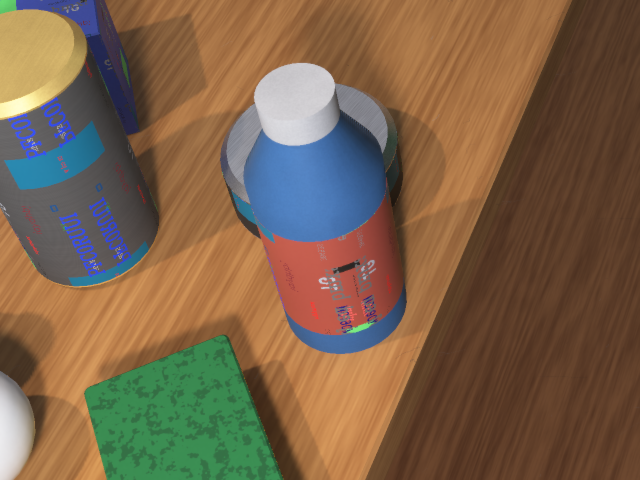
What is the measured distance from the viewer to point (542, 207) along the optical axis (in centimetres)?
134.2

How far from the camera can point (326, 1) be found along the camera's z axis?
0.66m

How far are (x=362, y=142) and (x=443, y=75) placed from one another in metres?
0.18

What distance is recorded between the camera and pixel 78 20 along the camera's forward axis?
0.57 m

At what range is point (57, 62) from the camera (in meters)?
0.47

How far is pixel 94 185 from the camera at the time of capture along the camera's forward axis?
19.87 inches

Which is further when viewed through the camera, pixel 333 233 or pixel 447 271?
pixel 447 271

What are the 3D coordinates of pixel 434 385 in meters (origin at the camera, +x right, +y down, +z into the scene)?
(0.121, 0.154, 1.216)

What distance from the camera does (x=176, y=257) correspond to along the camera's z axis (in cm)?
55.6

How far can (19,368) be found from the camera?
0.53 m

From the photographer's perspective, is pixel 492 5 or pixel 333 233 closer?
pixel 333 233

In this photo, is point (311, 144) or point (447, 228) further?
point (447, 228)

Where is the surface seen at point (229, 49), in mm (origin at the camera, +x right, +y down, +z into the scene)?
(-51, -107, 646)

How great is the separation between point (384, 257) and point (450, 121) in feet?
0.45

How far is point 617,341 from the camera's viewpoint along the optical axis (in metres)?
1.21

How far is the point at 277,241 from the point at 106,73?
0.18 meters

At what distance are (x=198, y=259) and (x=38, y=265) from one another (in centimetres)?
7.6
